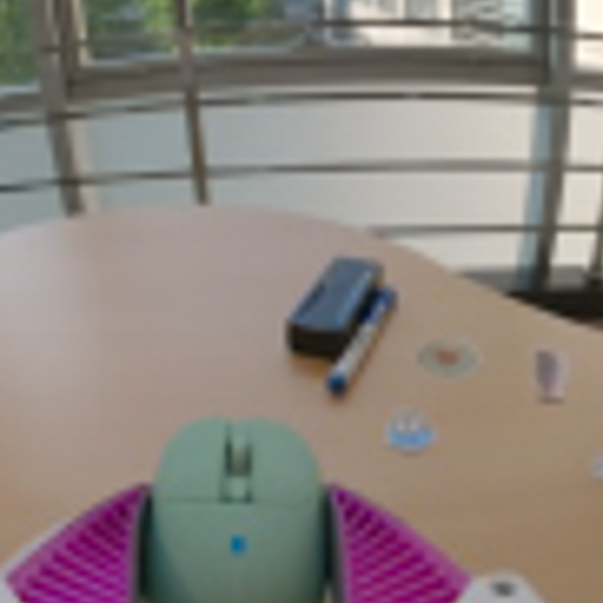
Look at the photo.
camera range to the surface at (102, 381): 455 millimetres
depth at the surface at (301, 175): 1702 millimetres
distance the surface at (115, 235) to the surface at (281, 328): 300 millimetres
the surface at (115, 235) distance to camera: 696 millimetres
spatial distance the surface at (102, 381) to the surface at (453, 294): 335 millimetres
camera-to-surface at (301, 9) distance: 1473 millimetres
